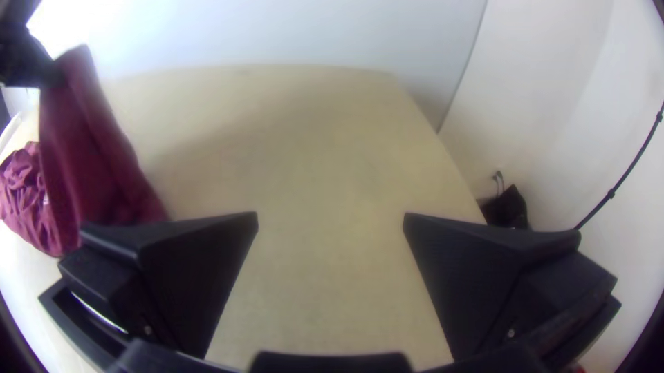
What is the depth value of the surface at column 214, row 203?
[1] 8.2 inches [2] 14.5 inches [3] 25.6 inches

[1] 8.2 inches

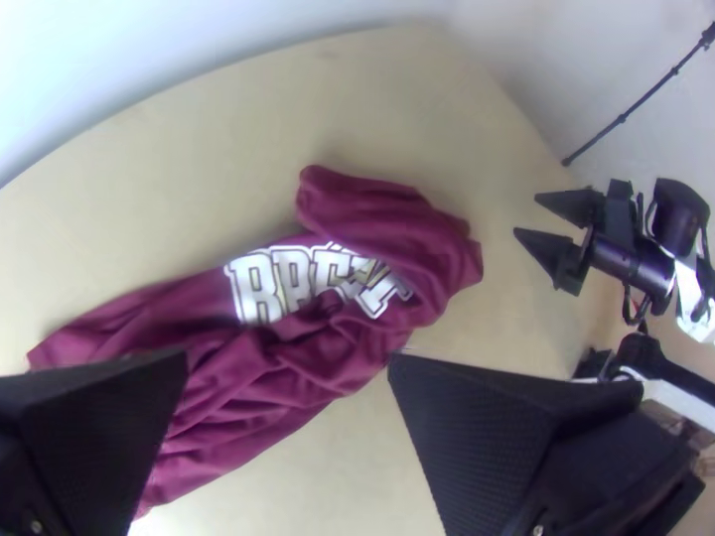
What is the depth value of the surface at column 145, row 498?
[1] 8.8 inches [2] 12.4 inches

[1] 8.8 inches

